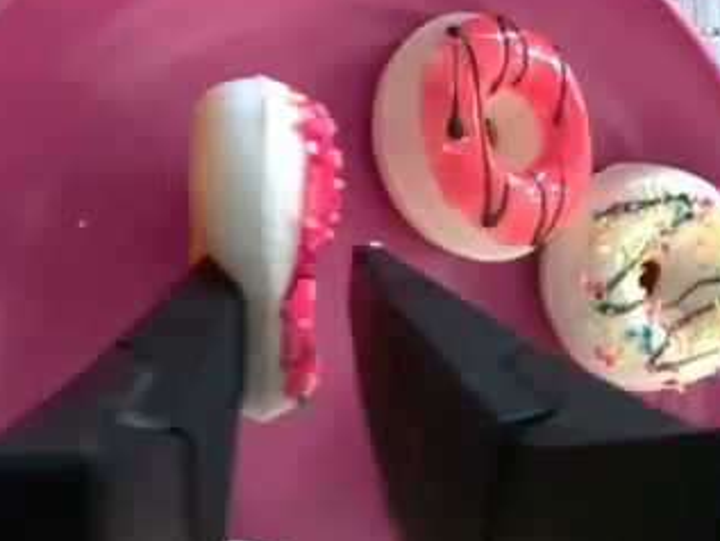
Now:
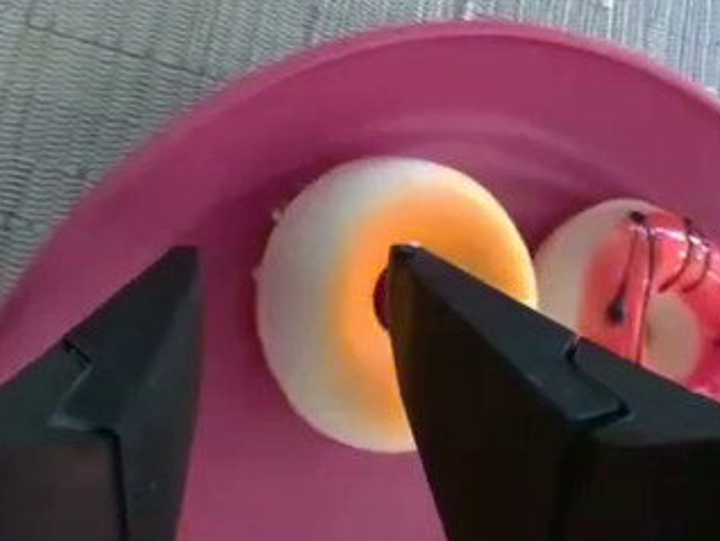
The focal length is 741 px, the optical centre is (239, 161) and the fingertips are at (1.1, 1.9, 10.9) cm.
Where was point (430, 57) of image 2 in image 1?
out of view
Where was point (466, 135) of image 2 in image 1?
out of view
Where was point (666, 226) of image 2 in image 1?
[483, 30]
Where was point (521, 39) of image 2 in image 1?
out of view
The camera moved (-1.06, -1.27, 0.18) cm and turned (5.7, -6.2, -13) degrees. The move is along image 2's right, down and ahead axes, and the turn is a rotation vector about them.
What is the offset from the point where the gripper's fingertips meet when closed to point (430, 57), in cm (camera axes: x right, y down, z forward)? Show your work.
Same point in image 1: out of view, so can't triangulate
Depth by eye ≈ 12.9 cm
Right of the camera = (x - centre x) * depth / focal length = (430 - 239) * 12.9 / 741 = 3.3 cm
Down from the camera = (y - centre y) * depth / focal length = (57 - 161) * 12.9 / 741 = -1.8 cm
Offset = (right, down, depth) - fingertips = (3.3, -1.8, 12.9) - (1.1, 1.9, 10.9) = (2.2, -3.7, 2.0) cm
Between the fingers? no
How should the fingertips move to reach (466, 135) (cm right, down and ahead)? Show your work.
Same point in image 1: out of view, so can't triangulate
Depth by eye ≈ 13.6 cm
Right of the camera = (x - centre x) * depth / focal length = (466 - 239) * 13.6 / 741 = 4.2 cm
Down from the camera = (y - centre y) * depth / focal length = (135 - 161) * 13.6 / 741 = -0.5 cm
Offset = (right, down, depth) - fingertips = (4.2, -0.5, 13.6) - (1.1, 1.9, 10.9) = (3.1, -2.4, 2.7) cm
Between the fingers? no
